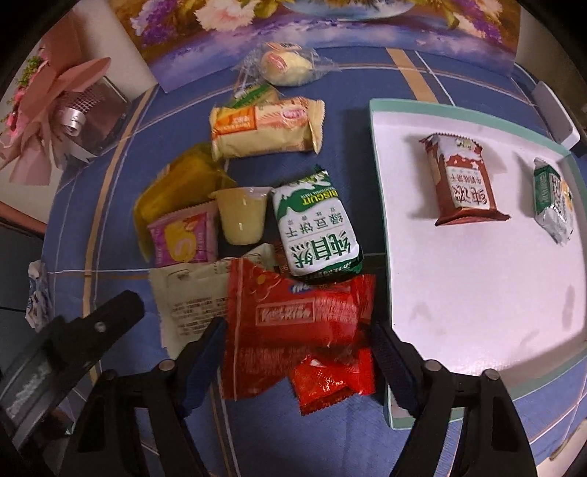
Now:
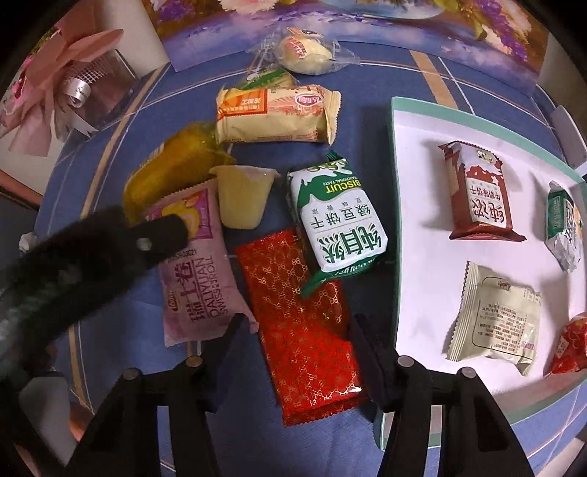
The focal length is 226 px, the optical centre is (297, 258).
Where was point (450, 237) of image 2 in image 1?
[436, 224]
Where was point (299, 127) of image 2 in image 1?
[287, 139]
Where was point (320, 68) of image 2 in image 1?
[301, 79]
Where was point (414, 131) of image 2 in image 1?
[395, 129]
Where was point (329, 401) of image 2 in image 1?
[341, 386]
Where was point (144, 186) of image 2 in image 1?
[152, 206]
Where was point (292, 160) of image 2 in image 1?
[283, 171]
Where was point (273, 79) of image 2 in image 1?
[259, 94]
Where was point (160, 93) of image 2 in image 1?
[153, 115]
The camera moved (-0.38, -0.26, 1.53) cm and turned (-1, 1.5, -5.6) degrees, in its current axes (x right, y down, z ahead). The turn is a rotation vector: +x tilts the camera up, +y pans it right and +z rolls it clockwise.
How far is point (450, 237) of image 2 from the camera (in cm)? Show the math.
In image 1: (436, 224)
Lens distortion: too large to triangulate
Depth ≈ 11.6 cm
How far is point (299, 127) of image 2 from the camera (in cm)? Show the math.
In image 1: (287, 139)
Lens distortion: too large to triangulate
Depth ≈ 13.4 cm
